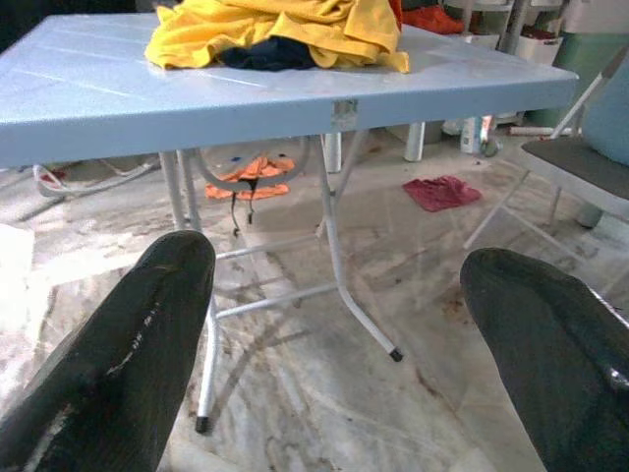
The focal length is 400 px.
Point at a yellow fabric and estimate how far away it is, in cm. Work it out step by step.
Position in the image: (346, 33)
Endpoints: (156, 31), (398, 36)
Span in pixels = sqrt((398 - 156)**2 + (36 - 31)**2) = 242 px
True span ~ 32.6 cm
Depth = focal length * true span / span in pixels = 400 * 32.6 / 242 = 53.9 cm
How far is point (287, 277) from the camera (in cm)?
126.3
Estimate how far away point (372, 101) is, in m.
0.452
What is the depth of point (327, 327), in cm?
111.1
